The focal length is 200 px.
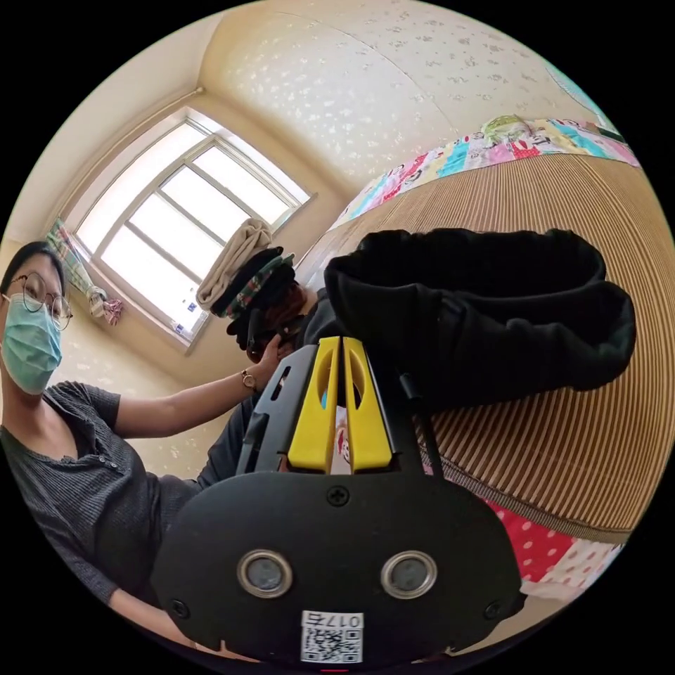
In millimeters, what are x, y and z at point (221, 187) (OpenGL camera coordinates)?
(-1173, 1618, -1428)

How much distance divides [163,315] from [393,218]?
199.5cm

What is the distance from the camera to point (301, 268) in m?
1.191

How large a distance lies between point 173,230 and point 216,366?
4.664 ft

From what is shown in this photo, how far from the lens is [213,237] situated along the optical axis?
4.977 ft

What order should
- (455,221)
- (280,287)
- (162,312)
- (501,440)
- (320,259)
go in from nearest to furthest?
(501,440) → (455,221) → (280,287) → (320,259) → (162,312)

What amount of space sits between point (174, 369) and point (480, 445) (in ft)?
6.888

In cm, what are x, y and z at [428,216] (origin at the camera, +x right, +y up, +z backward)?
(24.9, 34.8, -43.0)

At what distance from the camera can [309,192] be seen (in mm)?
1657

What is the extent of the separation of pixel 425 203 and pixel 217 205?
6.563 feet

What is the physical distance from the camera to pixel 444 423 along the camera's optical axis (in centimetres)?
17.2

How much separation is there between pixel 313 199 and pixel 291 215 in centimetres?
31.5

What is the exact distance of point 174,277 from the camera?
56.02 inches

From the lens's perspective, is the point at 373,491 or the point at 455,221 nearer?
the point at 373,491

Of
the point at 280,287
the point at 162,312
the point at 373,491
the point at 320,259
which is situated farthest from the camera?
the point at 162,312

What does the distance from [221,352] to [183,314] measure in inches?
20.99

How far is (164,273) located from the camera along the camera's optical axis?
1372 millimetres

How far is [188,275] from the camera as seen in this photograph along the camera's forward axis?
1.480 m

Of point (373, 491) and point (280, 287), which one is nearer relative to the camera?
point (373, 491)

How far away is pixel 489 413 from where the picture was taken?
14.5 cm

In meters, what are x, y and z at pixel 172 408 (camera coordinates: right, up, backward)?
(-0.403, -0.155, -0.374)

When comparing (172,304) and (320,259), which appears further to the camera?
(172,304)

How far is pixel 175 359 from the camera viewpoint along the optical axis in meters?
1.461
